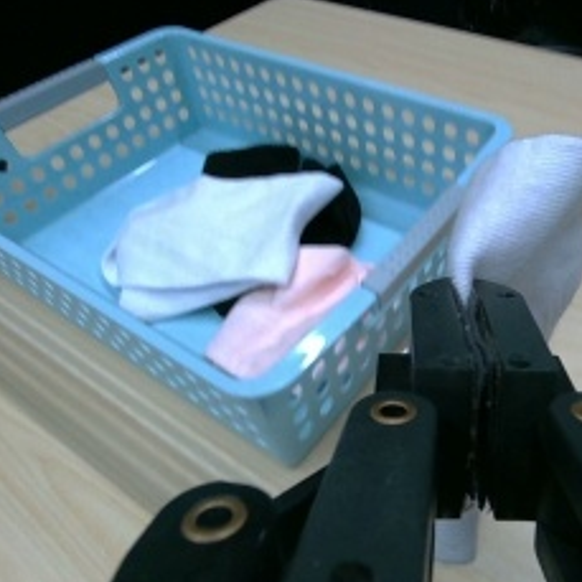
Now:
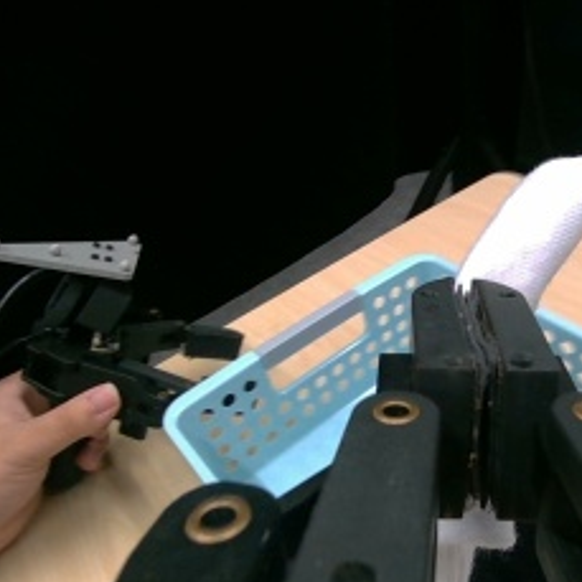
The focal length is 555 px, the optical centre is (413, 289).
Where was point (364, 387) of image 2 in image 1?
[133, 167]
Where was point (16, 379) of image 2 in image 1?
out of view
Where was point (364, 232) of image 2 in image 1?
hidden
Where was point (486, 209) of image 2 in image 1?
[267, 26]
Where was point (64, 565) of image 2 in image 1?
out of view
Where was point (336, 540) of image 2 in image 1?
on the gripper
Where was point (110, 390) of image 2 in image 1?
out of view
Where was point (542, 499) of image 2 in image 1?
on the gripper
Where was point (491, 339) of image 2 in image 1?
on the gripper
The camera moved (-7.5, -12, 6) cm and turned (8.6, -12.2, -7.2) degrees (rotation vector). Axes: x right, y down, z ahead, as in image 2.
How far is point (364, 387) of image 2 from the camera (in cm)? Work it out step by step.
Same point in image 1: (133, 167)
Lens distortion: small
Without the rotation = (133, 167) rotated by (-8.6, 12.2, 7.2) degrees = (284, 234)
Disparity in y = 234 − 387 = -153 px
Pixels from centre = 234 − 289 = -55 px
Depth = (focal length × move down − pixels from centre × move ahead) ÷ disparity = (555 × (-12) − (-55) × 6) ÷ (-153) = (-6660 − (-330)) ÷ (-153) = -6330 ÷ (-153) = 41.4 cm
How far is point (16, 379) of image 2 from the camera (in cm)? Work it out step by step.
Same point in image 1: out of view, so can't triangulate
Estimated depth ≈ 31.9 cm
